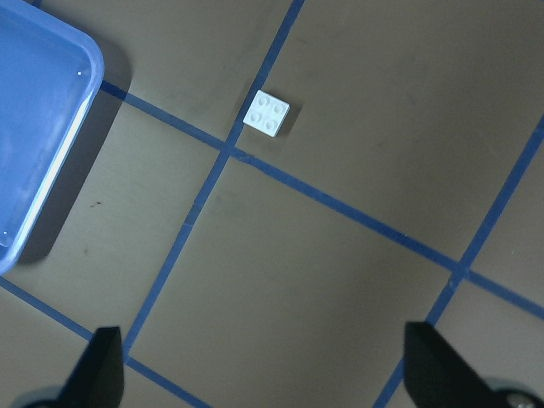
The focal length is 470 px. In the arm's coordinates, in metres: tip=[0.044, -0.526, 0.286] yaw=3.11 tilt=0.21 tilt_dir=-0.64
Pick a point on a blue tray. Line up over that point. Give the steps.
Blue tray: pixel (2, 78)
Spot straight below the gripper: (292, 231)
Gap right in the picture ≈ -0.296 m
Gap up in the picture ≈ 0.162 m
Picture right, in the arm's axes = (cos(yaw), sin(yaw)) = (cos(3.11), sin(3.11)) = (-1.000, 0.032)
Picture up, in the arm's axes = (-sin(yaw), cos(yaw)) = (-0.032, -1.000)
Move = gap right × picture right + gap up × picture up = -0.296 × (-1.000, 0.032) + 0.162 × (-0.032, -1.000) = (0.291, -0.171) m
New position = tip + move = (0.044, -0.526) + (0.291, -0.171) = (0.335, -0.697) m
Distance to move = √(0.291² + (-0.171)²) = 0.338 m
Lined up already (within 0.02 m)? 0.338 ≥ 0.02, so no
